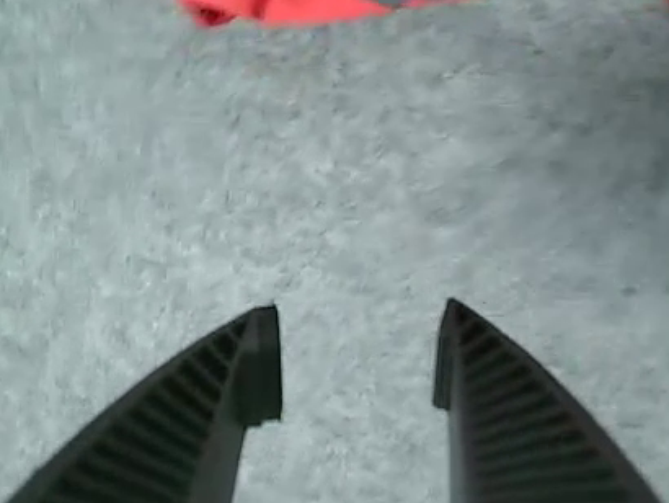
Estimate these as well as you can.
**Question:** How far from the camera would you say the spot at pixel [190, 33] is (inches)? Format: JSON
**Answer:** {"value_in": 10.5}

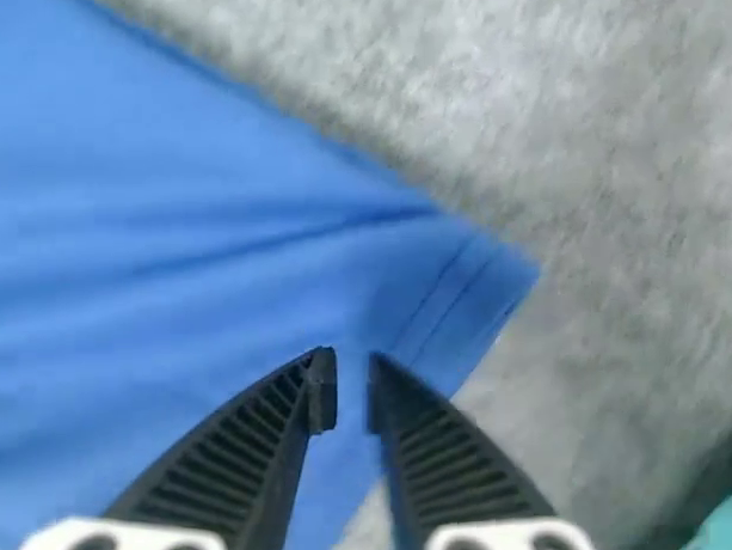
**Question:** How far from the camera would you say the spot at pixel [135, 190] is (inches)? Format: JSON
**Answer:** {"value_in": 6.2}

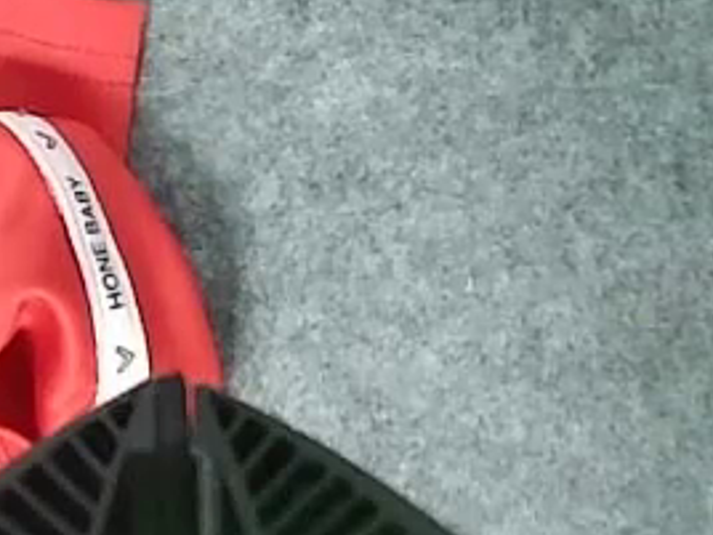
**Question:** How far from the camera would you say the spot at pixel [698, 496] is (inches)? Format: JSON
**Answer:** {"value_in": 10.1}

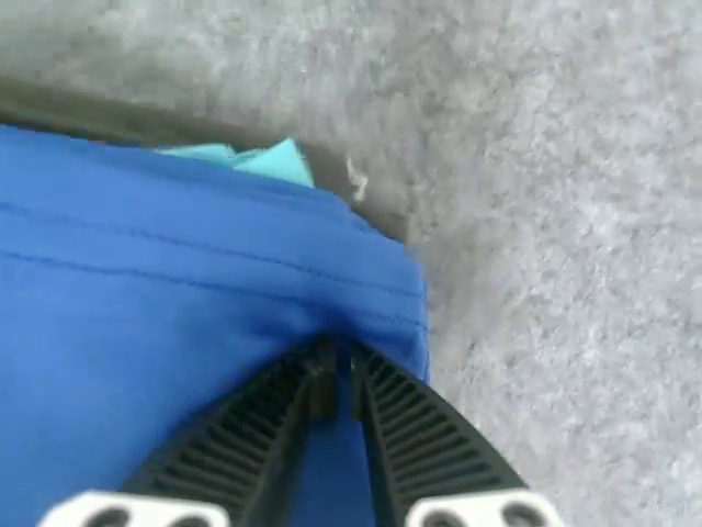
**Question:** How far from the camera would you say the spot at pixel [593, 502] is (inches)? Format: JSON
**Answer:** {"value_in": 7.1}

